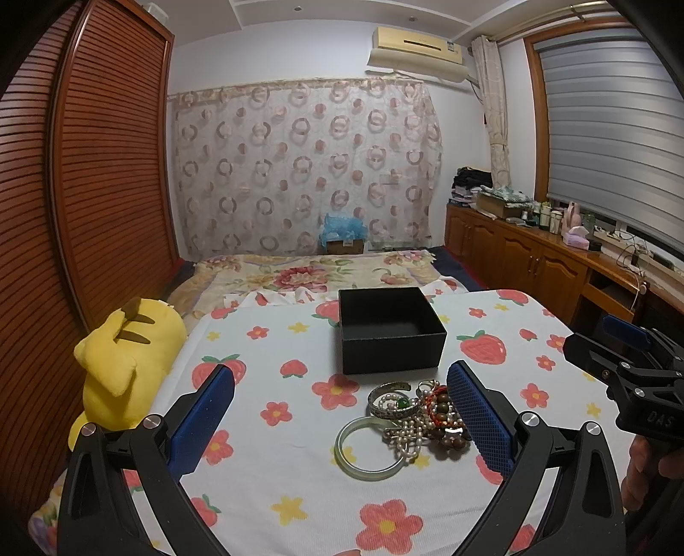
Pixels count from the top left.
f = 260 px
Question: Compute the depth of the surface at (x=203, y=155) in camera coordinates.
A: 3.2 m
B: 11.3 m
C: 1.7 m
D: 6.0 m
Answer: C

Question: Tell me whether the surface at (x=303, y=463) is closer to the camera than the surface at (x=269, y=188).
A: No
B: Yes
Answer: B

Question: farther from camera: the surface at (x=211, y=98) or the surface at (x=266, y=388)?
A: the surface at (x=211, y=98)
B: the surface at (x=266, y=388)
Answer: A

